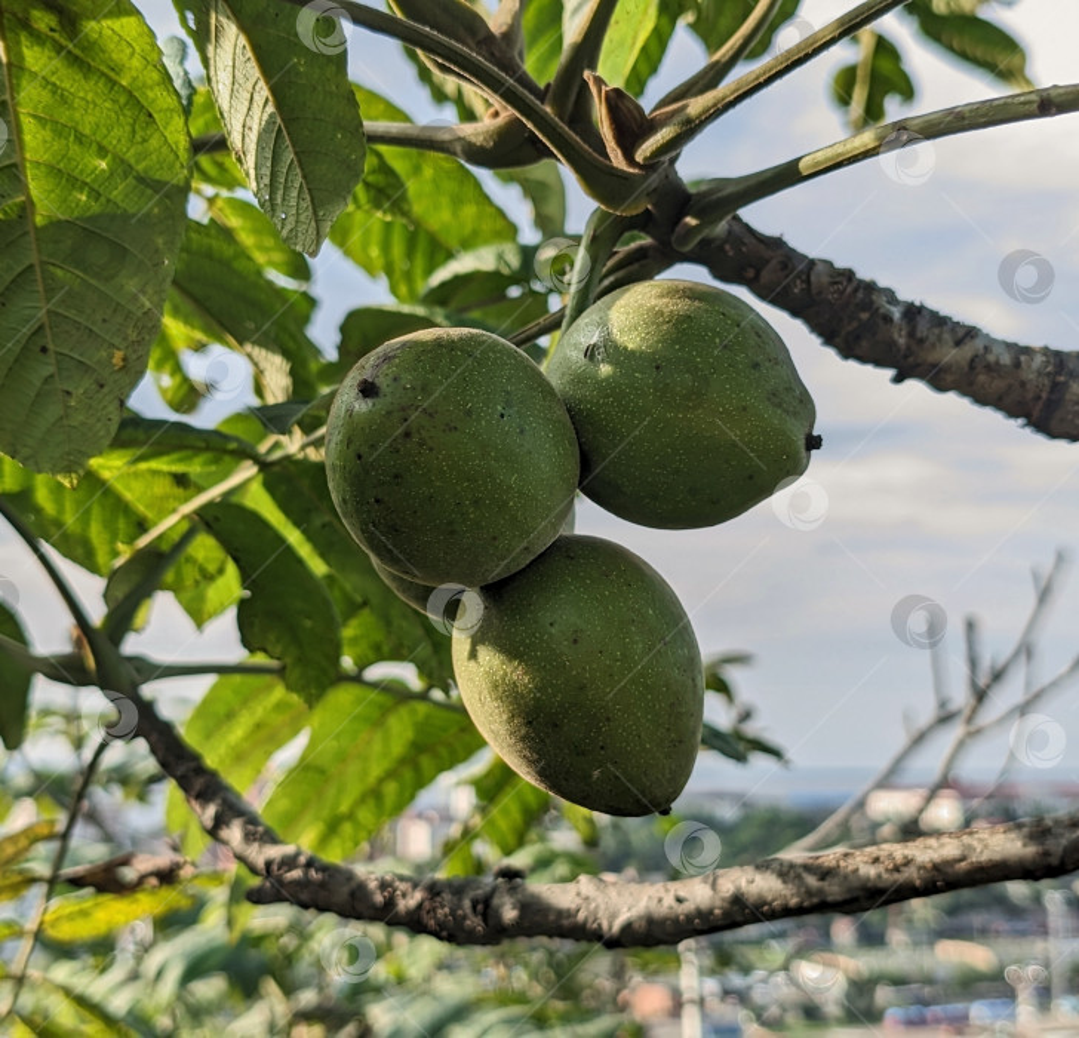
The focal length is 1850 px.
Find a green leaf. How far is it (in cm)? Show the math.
Location: (354, 579)
Opposite edges: (274, 466), (440, 685)
Size in pixels = sqrt((440 - 274)^2 + (685 - 466)^2) = 275 px
Physical size ≈ 6.6 cm
Distance = focal length * physical size / size in pixels = 1850 * 6.6 / 275 = 44.4 cm
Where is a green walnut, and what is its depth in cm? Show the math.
Location: (587, 676)
Opposite edges: (525, 567), (658, 810)
Size in pixels = sqrt((658 - 525)^2 + (810 - 567)^2) = 277 px
Physical size ≈ 5.4 cm
Distance = focal length * physical size / size in pixels = 1850 * 5.4 / 277 = 36.1 cm
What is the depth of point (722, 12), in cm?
48.3
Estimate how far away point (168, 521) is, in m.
0.441
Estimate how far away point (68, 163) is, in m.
0.343
